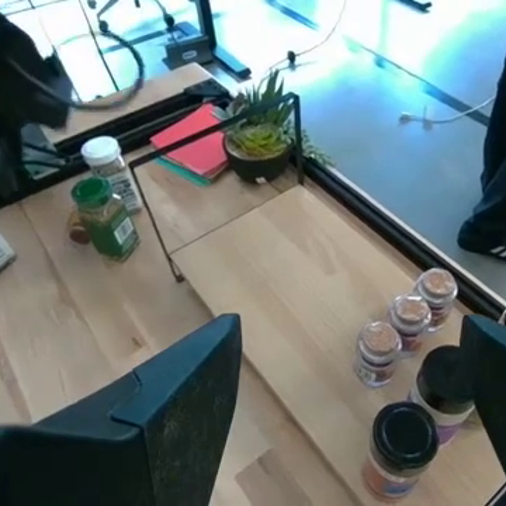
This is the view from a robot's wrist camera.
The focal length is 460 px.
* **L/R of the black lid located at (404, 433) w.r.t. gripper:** Right
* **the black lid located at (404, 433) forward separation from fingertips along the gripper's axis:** 14cm
